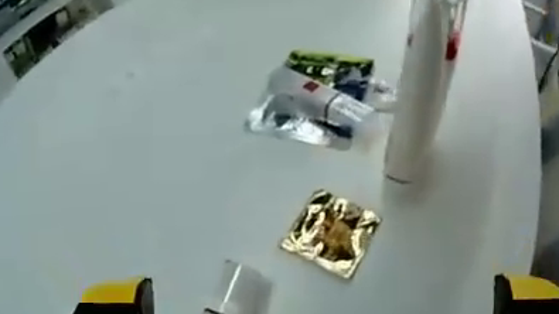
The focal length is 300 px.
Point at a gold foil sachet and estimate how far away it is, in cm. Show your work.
Position in the image: (331, 232)
Edges: (298, 216), (367, 250)
Span in pixels = √((367 - 298)² + (250 - 216)²) = 77 px
Actual span ≈ 6.3 cm
Depth = focal length × actual span / span in pixels = 300 × 6.3 / 77 = 24.5 cm
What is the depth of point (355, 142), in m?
0.301
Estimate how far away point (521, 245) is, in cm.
21.3
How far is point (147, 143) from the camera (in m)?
0.319
